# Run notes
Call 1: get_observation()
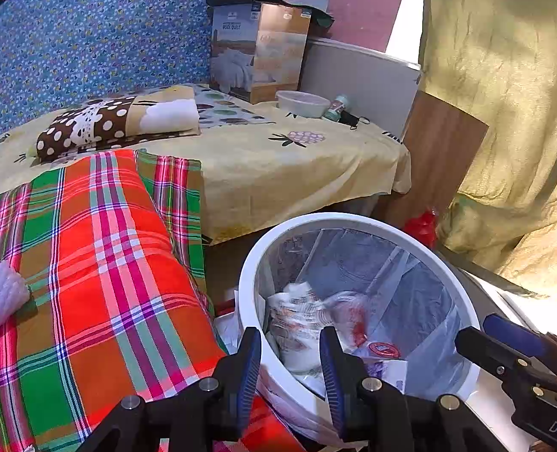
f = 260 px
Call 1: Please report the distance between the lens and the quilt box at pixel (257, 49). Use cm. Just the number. 93.2
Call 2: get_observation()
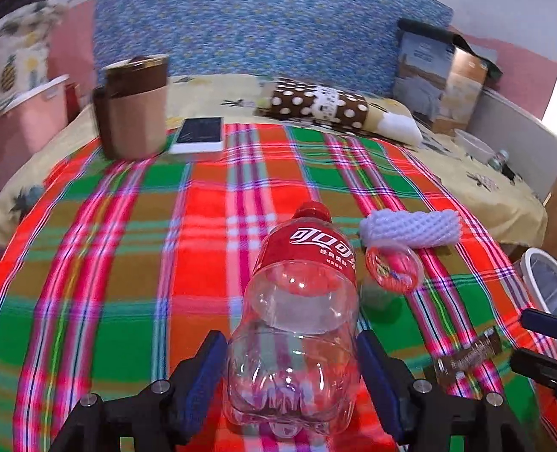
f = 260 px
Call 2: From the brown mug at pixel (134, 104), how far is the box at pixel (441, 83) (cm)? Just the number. 127.8
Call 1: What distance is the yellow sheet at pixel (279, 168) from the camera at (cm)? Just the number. 61.3
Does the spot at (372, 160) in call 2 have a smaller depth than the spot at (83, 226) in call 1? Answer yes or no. No.
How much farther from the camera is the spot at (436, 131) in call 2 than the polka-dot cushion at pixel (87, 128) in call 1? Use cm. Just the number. 59.2
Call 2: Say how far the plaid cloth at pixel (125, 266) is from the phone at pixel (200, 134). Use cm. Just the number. 23.6
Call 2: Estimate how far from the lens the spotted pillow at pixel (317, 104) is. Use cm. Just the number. 69.5
